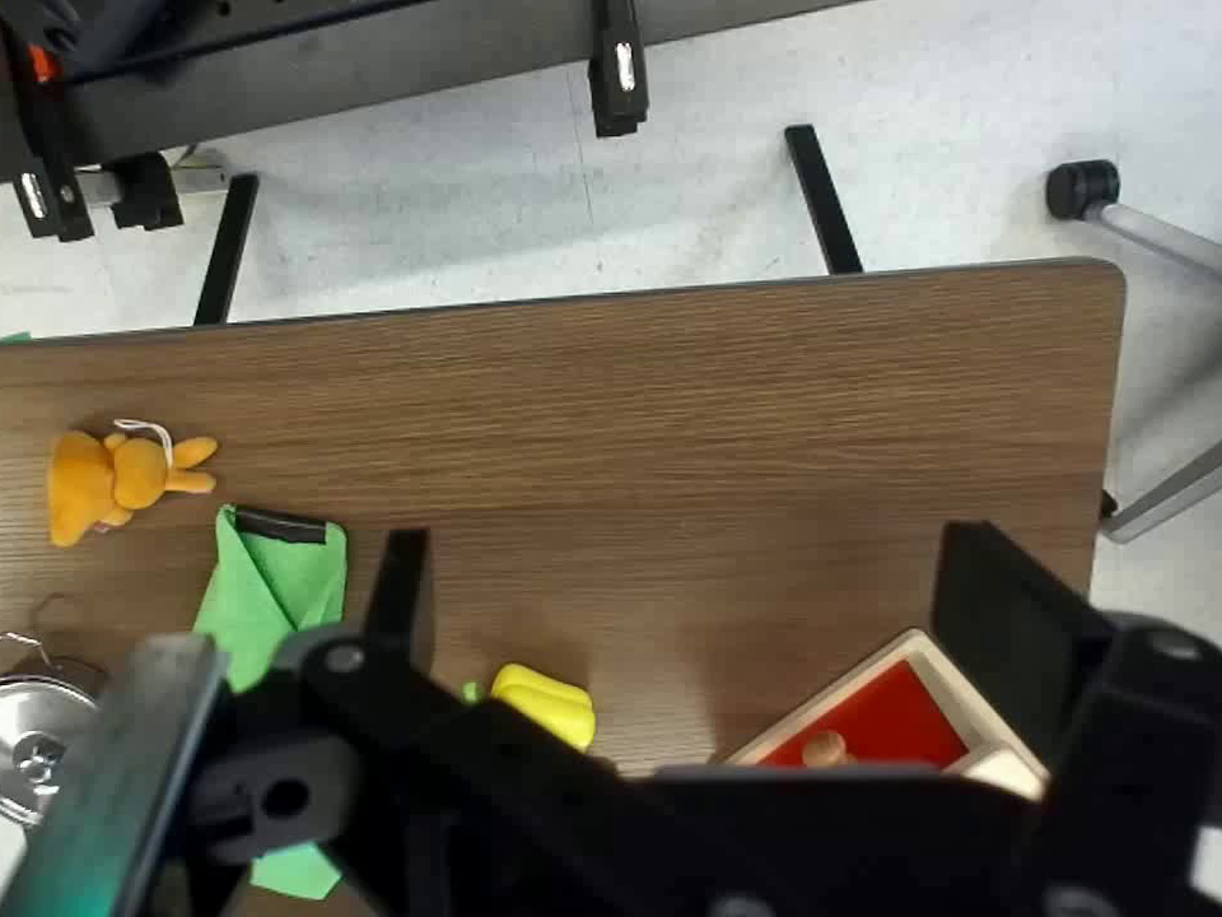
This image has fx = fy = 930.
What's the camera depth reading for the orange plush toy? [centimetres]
49.7
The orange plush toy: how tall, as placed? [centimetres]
2.2
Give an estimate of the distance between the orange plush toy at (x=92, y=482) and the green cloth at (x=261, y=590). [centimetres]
10.6
